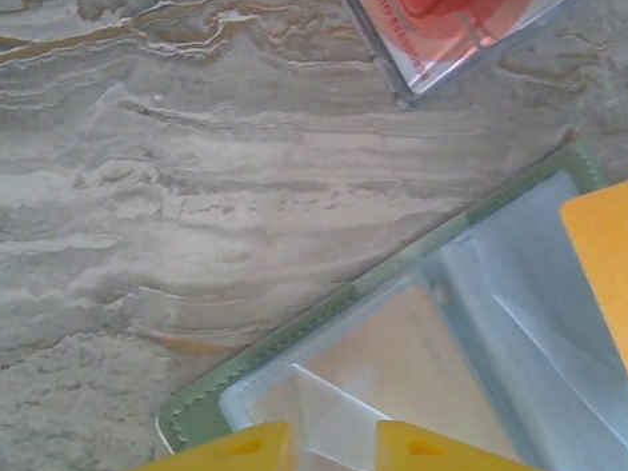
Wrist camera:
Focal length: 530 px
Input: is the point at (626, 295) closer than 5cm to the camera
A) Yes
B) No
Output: B
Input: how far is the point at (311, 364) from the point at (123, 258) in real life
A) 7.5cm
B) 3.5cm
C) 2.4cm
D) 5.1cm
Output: D
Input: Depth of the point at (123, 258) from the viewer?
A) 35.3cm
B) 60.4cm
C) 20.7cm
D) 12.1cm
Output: D
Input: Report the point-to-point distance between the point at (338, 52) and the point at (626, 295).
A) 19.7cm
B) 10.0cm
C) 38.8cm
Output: B
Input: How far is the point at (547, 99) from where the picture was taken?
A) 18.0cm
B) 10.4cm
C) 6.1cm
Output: A
